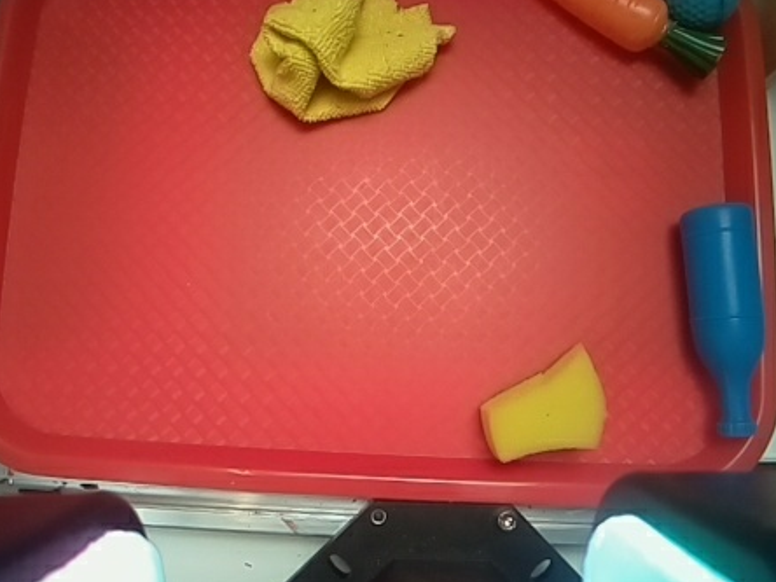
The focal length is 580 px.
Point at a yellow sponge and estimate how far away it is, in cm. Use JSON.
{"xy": [553, 409], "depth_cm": 26.5}
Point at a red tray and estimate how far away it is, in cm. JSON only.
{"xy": [219, 294], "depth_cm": 29.2}
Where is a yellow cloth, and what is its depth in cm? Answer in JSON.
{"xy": [378, 49], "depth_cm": 28.8}
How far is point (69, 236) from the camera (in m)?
0.30
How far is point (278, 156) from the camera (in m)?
0.30
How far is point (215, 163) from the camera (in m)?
0.30
